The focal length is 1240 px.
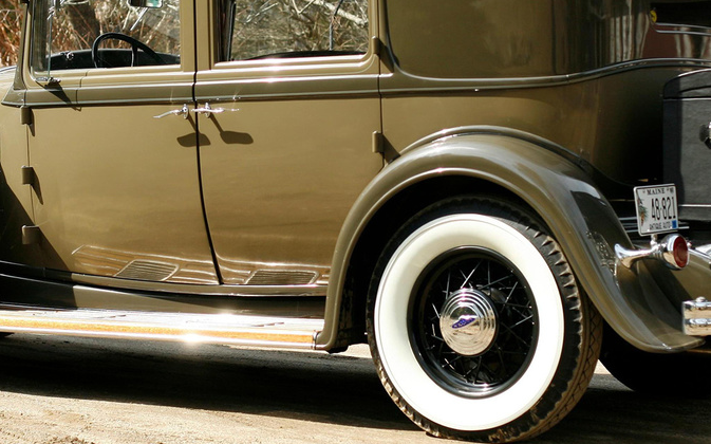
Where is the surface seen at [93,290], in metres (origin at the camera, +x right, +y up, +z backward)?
(-1.19, -0.31, -5.59)

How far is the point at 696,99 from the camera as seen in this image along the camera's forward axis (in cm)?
450

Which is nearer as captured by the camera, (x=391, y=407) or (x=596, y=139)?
(x=596, y=139)

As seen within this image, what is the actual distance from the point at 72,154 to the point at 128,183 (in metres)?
0.36

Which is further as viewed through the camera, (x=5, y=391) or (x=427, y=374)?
(x=5, y=391)

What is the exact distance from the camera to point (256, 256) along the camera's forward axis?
5.15m

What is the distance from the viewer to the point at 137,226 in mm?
5422

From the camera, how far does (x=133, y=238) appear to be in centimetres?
545

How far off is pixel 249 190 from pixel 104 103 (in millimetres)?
866

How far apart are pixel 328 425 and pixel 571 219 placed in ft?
4.56

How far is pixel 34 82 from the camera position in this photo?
5.70 m

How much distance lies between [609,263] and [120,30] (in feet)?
10.0

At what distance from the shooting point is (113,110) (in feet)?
17.7

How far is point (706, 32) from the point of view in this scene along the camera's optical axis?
5.09m

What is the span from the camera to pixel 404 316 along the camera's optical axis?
4.60 metres

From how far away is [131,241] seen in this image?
5.46m

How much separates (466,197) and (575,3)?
80 centimetres

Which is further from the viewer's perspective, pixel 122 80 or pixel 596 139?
pixel 122 80

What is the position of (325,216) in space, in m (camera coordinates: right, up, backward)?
(-0.12, 0.02, -4.93)

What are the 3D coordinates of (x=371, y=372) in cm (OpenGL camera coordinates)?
(8, -77, -644)

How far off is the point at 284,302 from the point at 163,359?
6.22ft
